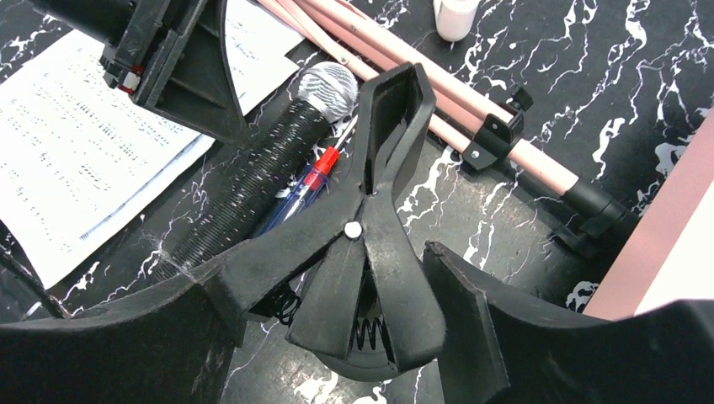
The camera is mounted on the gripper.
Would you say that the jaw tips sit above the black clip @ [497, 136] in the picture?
No.
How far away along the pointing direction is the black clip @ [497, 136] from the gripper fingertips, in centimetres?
14.5 centimetres.
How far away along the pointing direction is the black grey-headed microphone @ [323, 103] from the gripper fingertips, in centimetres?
19.1 centimetres.
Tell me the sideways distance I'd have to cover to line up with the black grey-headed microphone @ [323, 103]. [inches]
Around 0.8 inches left.
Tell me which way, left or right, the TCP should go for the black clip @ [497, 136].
It's right for the black clip @ [497, 136].
